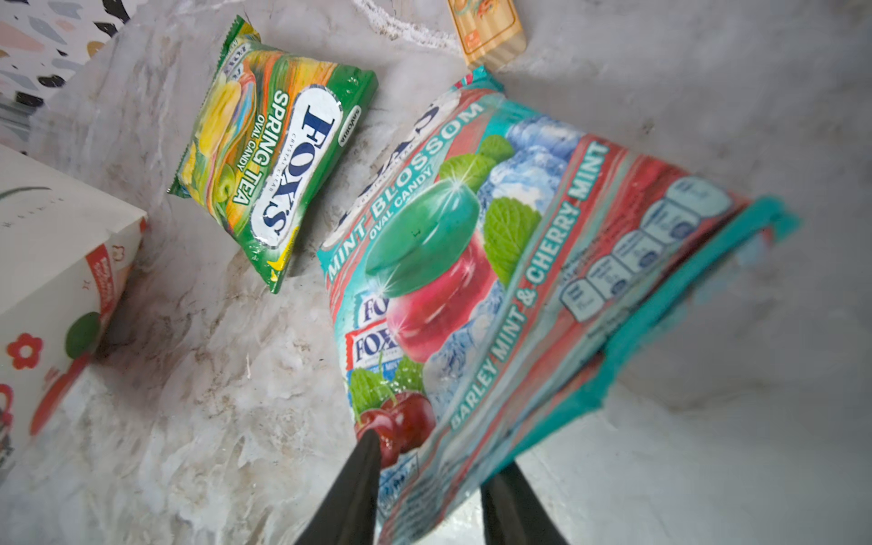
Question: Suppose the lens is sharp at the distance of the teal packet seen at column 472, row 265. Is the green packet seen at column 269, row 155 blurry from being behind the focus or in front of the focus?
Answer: behind the focus

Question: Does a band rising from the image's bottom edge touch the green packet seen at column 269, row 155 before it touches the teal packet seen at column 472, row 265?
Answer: no

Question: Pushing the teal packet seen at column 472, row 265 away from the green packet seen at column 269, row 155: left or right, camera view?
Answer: right

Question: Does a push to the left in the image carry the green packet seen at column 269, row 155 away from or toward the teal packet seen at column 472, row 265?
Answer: away from

